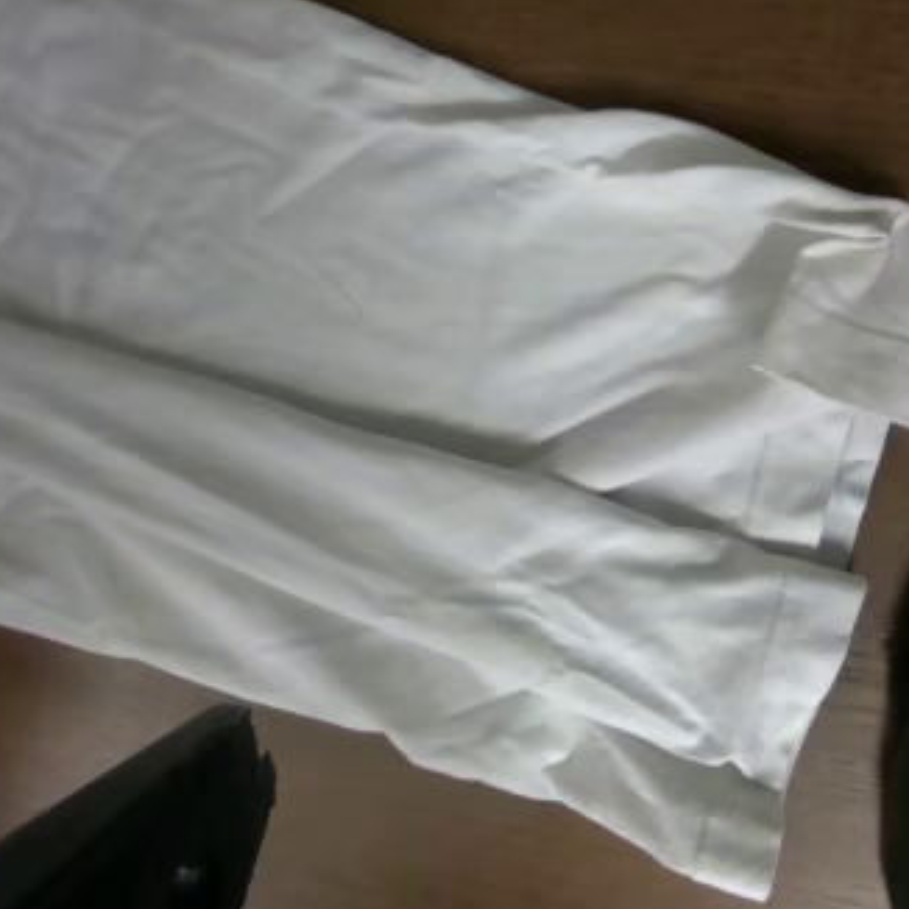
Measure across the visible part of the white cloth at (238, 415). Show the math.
True size: about 24.9 cm
Edge pixels: (154, 664), (370, 30)
Size in the image = sqrt((370 - 154)^2 + (664 - 30)^2) = 670 px
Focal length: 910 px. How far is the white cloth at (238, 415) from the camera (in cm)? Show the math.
Distance = focal length * true size / size in the image = 910 * 24.9 / 670 = 33.8 cm
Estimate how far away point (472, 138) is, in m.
0.30
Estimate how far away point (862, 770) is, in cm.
31.3
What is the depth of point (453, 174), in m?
0.31
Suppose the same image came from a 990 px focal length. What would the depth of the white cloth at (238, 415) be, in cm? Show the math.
Distance = focal length * true size / size in the image = 990 * 24.9 / 670 = 36.8 cm
